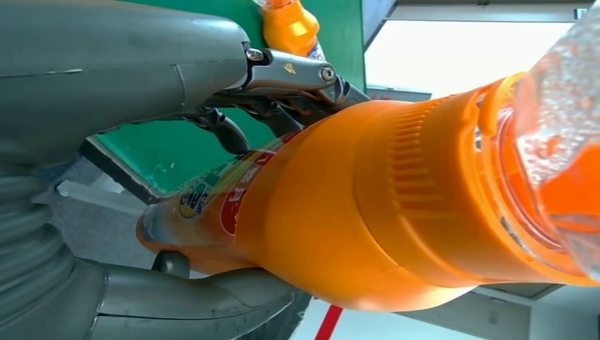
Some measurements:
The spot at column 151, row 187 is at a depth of 0.29m.
